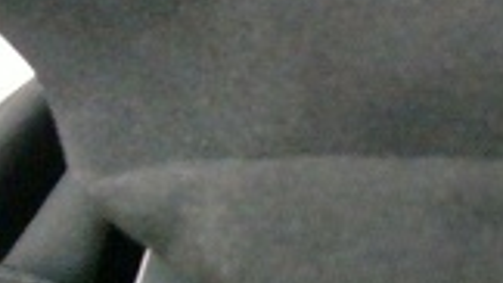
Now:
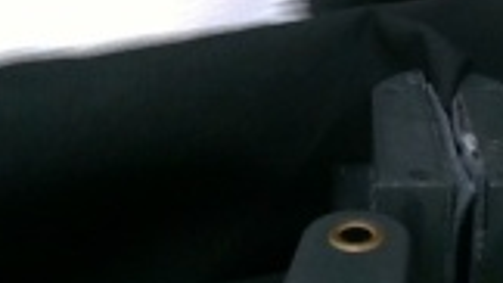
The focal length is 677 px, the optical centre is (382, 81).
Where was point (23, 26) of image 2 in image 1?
out of view
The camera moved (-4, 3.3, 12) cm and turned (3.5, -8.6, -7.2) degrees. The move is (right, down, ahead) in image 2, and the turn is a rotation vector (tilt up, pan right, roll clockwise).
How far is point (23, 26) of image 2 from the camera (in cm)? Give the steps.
Same point in image 1: out of view, so can't triangulate
Depth ≈ 37.1 cm
